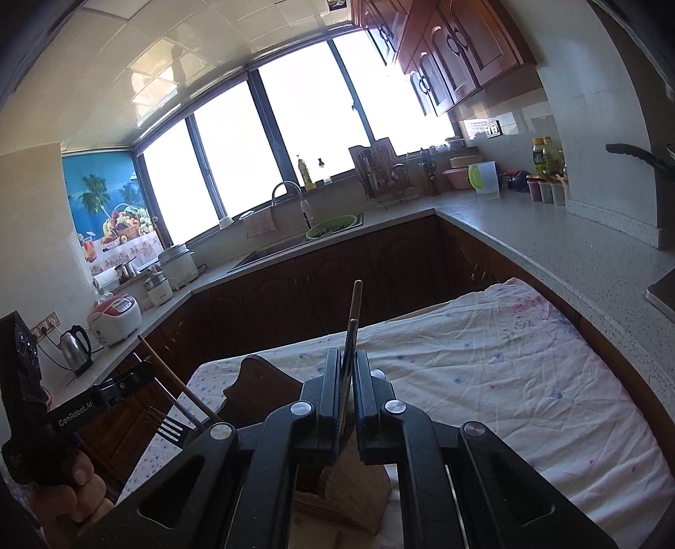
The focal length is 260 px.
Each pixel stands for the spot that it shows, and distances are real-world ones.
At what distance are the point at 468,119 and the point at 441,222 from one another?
3.217 feet

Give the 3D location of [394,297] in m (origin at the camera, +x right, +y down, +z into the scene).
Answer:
(0.260, 0.037, 1.289)

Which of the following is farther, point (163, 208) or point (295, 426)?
point (163, 208)

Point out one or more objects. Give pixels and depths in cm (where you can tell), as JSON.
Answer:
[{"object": "electric kettle", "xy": [76, 344]}, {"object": "pale speckled countertop", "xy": [570, 254]}, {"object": "chopstick", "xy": [357, 302]}, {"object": "desk", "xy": [506, 380], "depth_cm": 26.7}, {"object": "fruit-and-palm poster", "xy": [114, 211]}, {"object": "rice cooker", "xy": [116, 313]}]

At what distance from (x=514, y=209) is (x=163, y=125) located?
2.61 metres

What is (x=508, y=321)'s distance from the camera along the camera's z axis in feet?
1.18

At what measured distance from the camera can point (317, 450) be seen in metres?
0.06

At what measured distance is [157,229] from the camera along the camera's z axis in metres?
1.88

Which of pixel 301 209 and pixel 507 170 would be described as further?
pixel 301 209

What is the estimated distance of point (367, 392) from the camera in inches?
3.21

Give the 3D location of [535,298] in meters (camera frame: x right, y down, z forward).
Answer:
(0.343, 0.015, 0.371)

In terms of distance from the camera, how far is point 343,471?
0.436ft

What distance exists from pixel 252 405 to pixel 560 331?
1.364 ft

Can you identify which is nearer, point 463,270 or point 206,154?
point 463,270

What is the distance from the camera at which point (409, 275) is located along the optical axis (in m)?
1.23

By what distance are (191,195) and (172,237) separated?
45.9 cm

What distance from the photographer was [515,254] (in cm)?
45.3

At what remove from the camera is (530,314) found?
34.8cm
